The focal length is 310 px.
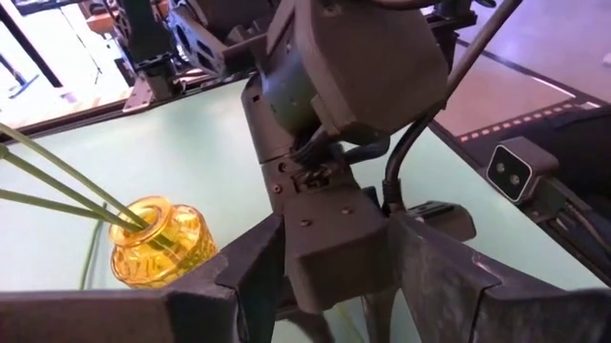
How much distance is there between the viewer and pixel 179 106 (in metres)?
0.579

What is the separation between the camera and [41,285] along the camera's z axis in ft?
1.043

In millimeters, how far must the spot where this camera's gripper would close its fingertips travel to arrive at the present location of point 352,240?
24

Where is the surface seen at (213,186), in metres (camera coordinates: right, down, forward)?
(-0.121, 0.015, 0.392)

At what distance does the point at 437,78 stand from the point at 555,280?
0.212 m

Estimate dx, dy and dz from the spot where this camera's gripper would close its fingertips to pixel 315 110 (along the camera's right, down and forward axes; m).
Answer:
(-0.007, -0.047, 0.026)

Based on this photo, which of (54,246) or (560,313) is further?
(54,246)

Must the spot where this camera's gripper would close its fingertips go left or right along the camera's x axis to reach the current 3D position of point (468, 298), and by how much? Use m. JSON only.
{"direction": "right", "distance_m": 0.022}

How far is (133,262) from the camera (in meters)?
0.220

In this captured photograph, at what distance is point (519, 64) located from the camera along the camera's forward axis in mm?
2202

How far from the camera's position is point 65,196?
42.7cm

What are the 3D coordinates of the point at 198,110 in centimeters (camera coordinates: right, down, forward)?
(-19.9, -11.4, 55.4)

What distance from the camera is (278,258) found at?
91 millimetres

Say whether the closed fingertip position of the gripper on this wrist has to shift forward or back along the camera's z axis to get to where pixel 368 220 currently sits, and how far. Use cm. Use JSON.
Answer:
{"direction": "forward", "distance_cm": 3.0}

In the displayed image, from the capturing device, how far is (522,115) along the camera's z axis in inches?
69.58

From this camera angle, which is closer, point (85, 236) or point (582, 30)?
point (85, 236)

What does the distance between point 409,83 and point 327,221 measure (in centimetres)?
6.9

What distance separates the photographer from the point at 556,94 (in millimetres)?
1861

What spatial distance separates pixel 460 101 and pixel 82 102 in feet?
6.560

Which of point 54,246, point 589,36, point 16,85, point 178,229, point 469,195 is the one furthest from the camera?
point 16,85

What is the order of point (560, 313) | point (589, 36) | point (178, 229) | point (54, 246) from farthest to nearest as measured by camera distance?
point (589, 36) > point (54, 246) > point (178, 229) > point (560, 313)

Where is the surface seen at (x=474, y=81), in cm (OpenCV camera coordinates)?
(115.5, -64.9, 213.7)

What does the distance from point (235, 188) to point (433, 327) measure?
0.329m

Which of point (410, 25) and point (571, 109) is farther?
point (571, 109)

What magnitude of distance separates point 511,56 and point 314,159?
2.772 meters

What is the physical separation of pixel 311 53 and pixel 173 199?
0.327 m

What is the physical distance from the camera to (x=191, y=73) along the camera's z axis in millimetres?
609
